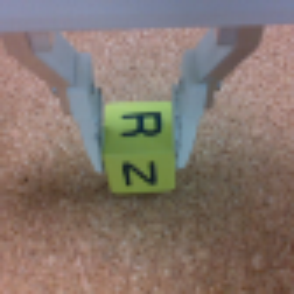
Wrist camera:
1. Work out how far the yellow block is from the camera's viewpoint.
approx. 17.5 cm
2. With the gripper opened to 7 cm, will the yellow block fit between the fingers? Return a boolean.
true
3. Check the length of the yellow block.
approx. 4.6 cm
